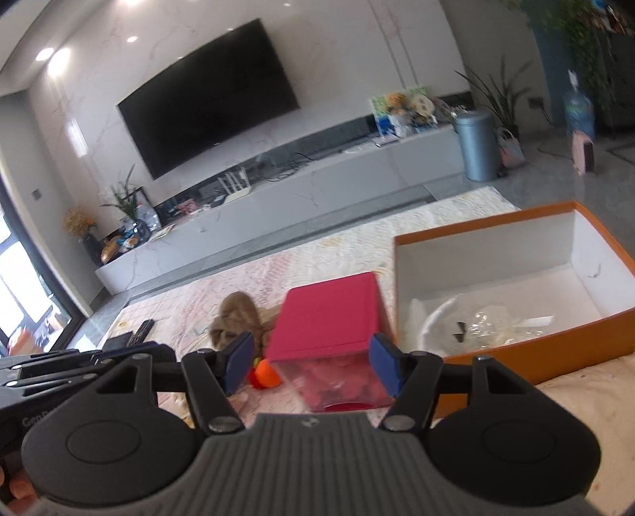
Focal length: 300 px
The camera's distance to the point at (514, 296) comes out to 1 ft.
Looking through the camera, the point at (157, 161) is about 6 ft away.
Looking through the camera, the point at (85, 236) is about 7 ft away.
The scene depth at the point at (147, 232) is 7 ft.
